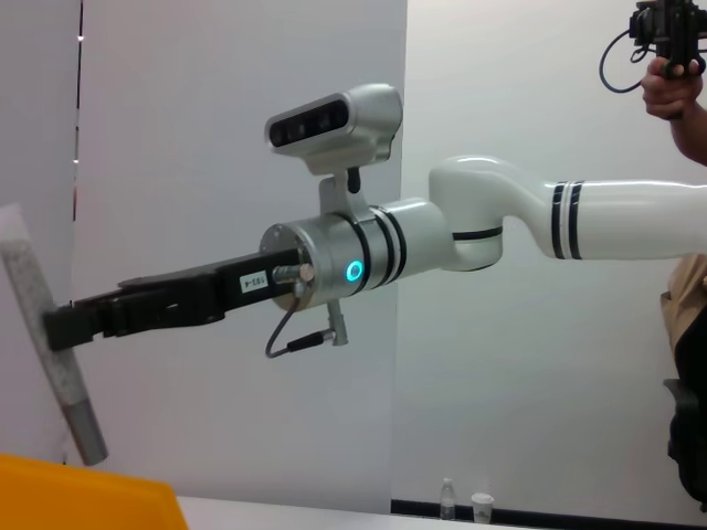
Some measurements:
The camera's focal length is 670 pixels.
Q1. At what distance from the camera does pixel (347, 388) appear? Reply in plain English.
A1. From the lens, pixel (347, 388) is about 0.80 m away.

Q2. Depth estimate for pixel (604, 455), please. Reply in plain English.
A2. The distance from the camera to pixel (604, 455) is 2.61 m.

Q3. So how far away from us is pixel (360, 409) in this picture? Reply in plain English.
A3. The distance between the lens and pixel (360, 409) is 0.80 m.

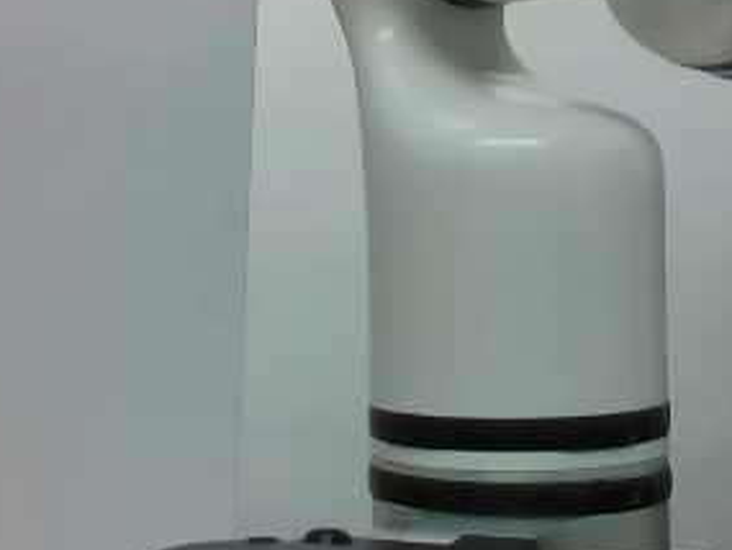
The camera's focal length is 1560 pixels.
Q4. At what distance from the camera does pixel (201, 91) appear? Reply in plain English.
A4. From the lens, pixel (201, 91) is about 0.80 m away.

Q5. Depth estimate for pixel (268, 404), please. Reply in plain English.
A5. The distance from the camera to pixel (268, 404) is 2.68 m.

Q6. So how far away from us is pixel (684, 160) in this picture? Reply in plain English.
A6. The distance between the lens and pixel (684, 160) is 2.64 m.

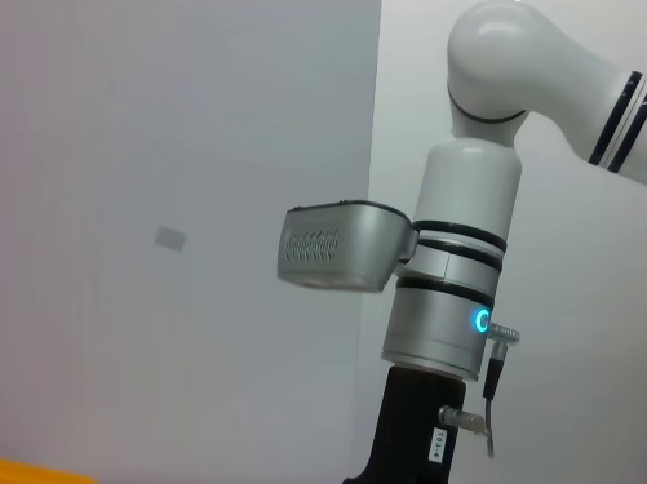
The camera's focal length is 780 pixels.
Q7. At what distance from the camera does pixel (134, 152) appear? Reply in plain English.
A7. From the lens, pixel (134, 152) is about 0.81 m away.

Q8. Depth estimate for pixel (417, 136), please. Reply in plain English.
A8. The distance from the camera to pixel (417, 136) is 2.46 m.

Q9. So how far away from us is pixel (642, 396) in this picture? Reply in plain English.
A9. The distance between the lens and pixel (642, 396) is 2.61 m.

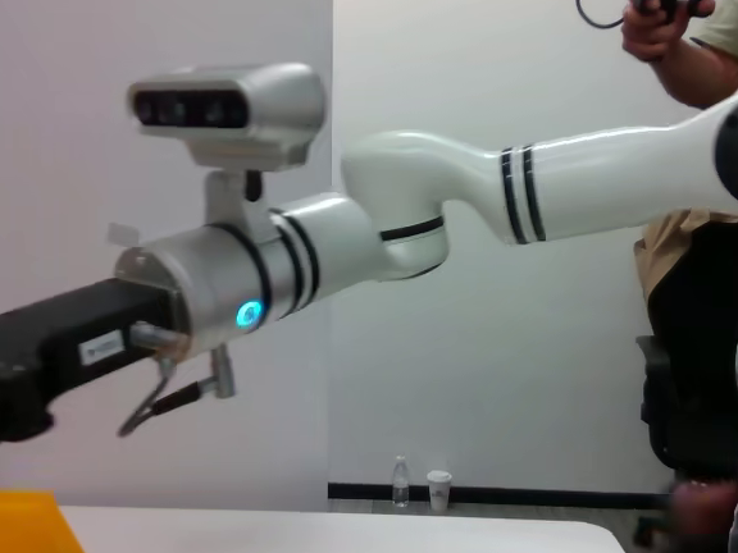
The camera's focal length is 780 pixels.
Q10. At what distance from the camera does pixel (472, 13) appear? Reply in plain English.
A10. From the lens, pixel (472, 13) is about 2.36 m away.

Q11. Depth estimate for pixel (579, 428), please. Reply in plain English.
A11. The distance from the camera to pixel (579, 428) is 2.72 m.

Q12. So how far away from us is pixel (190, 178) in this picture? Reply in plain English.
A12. The distance between the lens and pixel (190, 178) is 0.75 m.

